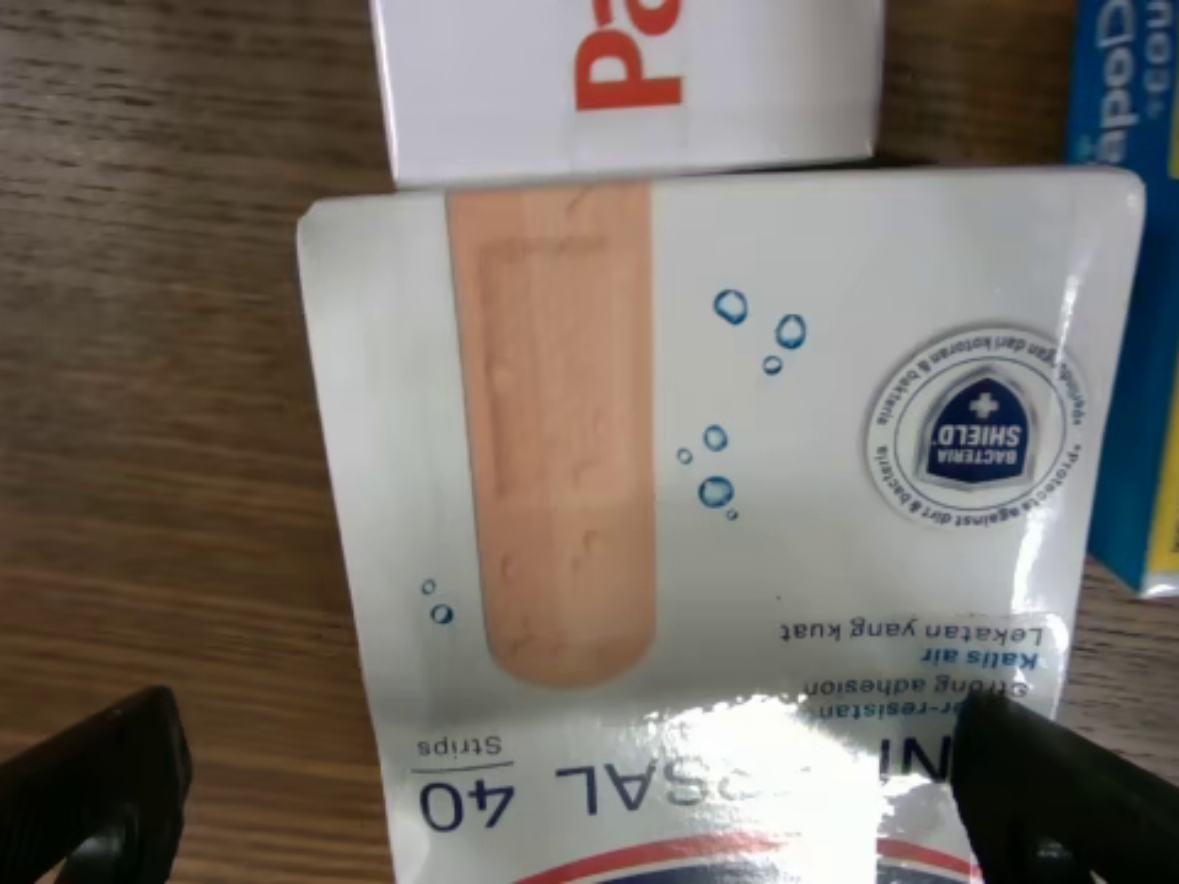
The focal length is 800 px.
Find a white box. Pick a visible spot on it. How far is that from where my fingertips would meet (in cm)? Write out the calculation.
Where the fingertips would meet: at (587, 731), depth ≈ 9.5 cm
White box: at (539, 87), depth ≈ 8.3 cm
Ahead = object depth - fingertip depth = 8.3 - 9.5 = -1.2 cm
Right of the fingertips ≈ -0.5 cm
Down from the fingertips ≈ -7.2 cm
Straight-line distance = sqrt(ahead^2 + right^2 + down^2) = sqrt((-1.2)^2 + (-0.5)^2 + (-7.2)^2) = 7.3 cm
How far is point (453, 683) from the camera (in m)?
0.09
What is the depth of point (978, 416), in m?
0.08
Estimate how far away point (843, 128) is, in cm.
8.6
